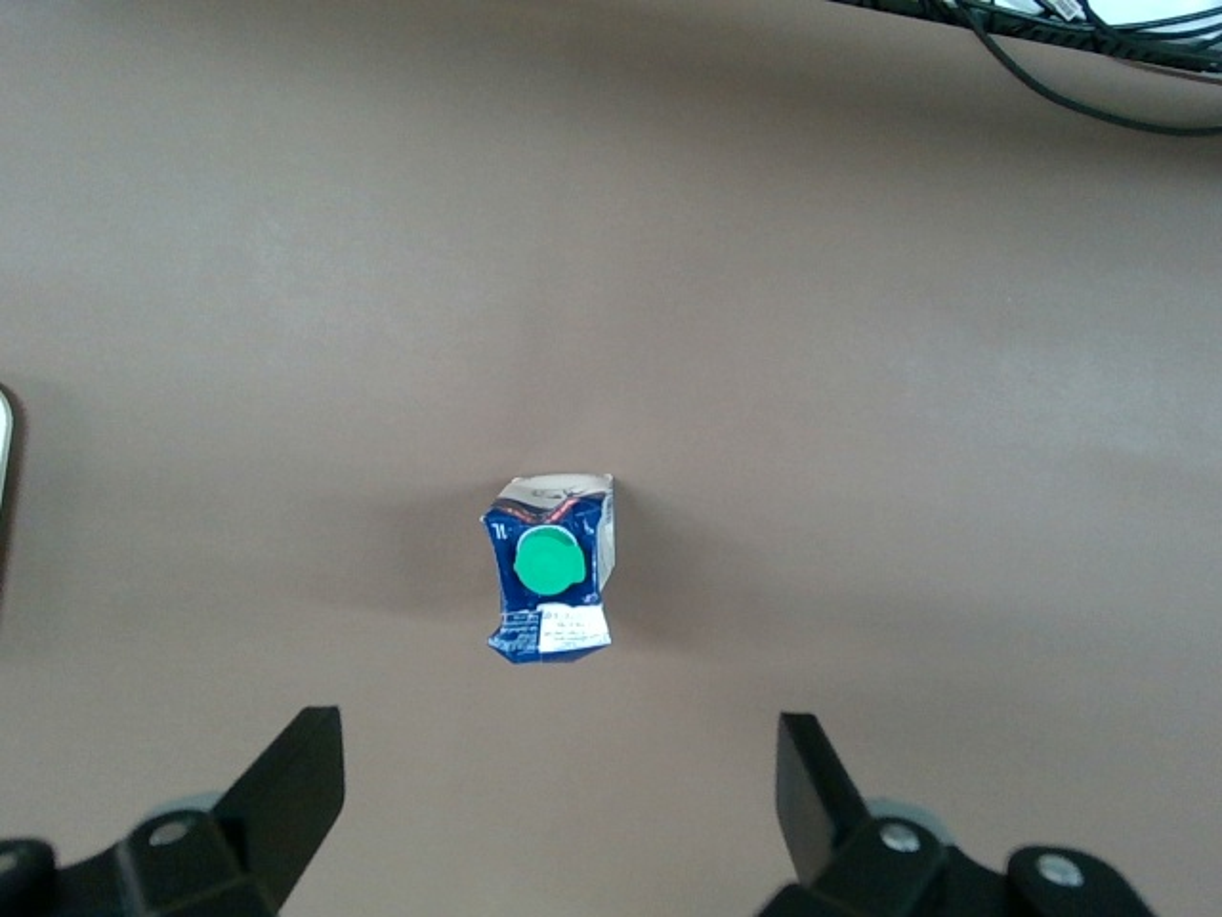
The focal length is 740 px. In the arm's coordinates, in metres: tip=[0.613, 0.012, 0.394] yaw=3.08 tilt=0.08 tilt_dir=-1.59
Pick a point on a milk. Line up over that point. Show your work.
Milk: at (550, 566)
Going straight down, the gripper lands at: (591, 564)
Offset right in the picture ≈ -0.020 m
Offset up in the picture ≈ 0.000 m
Picture right, in the arm's axes = (cos(yaw), sin(yaw)) = (cos(3.08), sin(3.08)) = (-0.998, 0.062)
Picture up, in the arm's axes = (-sin(yaw), cos(yaw)) = (-0.062, -0.998)
Move = offset right · picture right + offset up · picture up = -0.020 · (-0.998, 0.062) + 0.000 · (-0.062, -0.998) = (0.020, -0.001) m
Goal = tip + move = (0.613, 0.012) + (0.020, -0.001) = (0.633, 0.011) m
Distance to move = √(0.020² + (-0.001)²) = 0.02002 m
Lined up already (within 0.02 m)? 0.02002 ≥ 0.02, so no
